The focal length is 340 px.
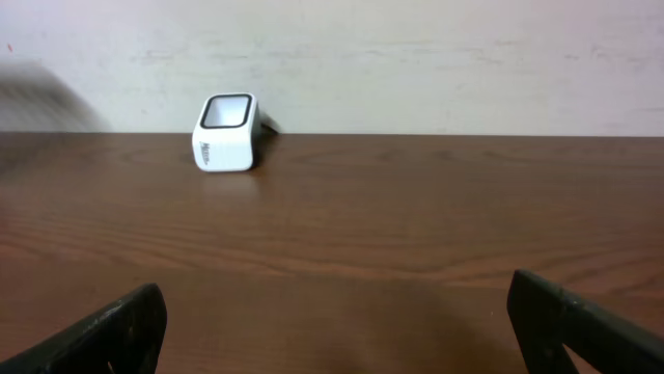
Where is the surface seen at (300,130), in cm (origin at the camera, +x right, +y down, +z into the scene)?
(-5.2, -10.0, 61.1)

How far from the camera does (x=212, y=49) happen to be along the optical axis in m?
0.55

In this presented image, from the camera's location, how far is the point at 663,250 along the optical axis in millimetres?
323

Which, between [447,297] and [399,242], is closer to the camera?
[447,297]

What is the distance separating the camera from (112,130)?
0.67 m

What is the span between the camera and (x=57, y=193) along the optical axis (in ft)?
1.58

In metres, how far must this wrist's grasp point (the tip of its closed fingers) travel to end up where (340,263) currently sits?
0.24

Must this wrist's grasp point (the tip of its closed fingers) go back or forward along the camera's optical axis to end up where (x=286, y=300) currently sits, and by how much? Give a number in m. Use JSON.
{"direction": "forward", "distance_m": 0.205}

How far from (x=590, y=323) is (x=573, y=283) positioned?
0.29m

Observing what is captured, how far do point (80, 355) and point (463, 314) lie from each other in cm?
27.4

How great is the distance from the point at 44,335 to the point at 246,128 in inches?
12.14

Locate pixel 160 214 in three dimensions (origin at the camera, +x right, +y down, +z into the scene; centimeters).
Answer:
(-21.3, 3.6, 42.3)

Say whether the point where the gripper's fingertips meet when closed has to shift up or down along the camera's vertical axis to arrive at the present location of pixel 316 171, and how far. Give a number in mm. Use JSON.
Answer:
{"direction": "up", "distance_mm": 55}

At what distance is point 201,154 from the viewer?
488 millimetres

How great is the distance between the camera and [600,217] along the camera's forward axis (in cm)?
37.0

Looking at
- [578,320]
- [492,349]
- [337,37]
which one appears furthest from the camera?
[337,37]

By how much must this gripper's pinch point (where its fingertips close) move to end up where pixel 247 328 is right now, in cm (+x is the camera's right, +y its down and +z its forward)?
(-6.7, 8.4, 18.3)

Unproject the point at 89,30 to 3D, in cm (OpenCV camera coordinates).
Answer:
(-40.5, -26.2, 56.4)

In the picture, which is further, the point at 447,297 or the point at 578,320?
the point at 447,297

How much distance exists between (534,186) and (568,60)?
211 millimetres

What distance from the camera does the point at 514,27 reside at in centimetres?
47.3

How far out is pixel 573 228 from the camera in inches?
14.04

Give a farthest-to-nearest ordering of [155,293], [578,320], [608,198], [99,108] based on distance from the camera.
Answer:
[99,108] > [608,198] > [155,293] > [578,320]

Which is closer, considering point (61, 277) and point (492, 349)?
point (492, 349)

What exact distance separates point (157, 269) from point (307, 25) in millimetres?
396

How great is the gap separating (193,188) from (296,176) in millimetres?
146

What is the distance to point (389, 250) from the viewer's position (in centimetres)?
34.3
